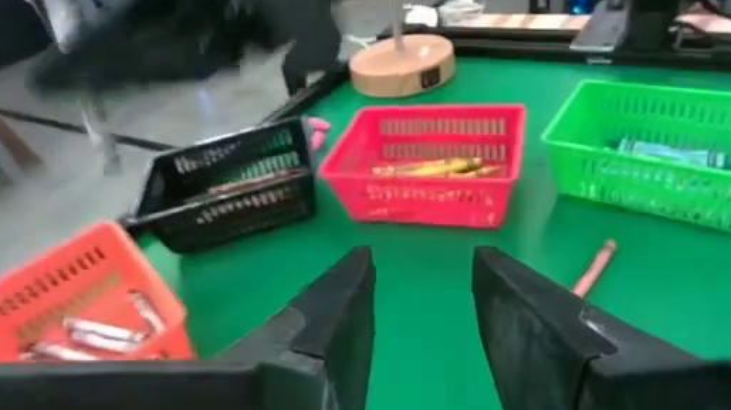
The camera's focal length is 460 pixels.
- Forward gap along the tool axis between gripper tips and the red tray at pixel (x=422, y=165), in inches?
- roughly 12.1 inches
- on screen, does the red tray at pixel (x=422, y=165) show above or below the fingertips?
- above
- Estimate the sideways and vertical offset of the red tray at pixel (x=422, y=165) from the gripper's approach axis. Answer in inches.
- 1.1 inches to the right; 2.7 inches down
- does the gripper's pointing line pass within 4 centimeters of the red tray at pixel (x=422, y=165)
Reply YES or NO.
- NO
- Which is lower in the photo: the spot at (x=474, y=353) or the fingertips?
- the spot at (x=474, y=353)
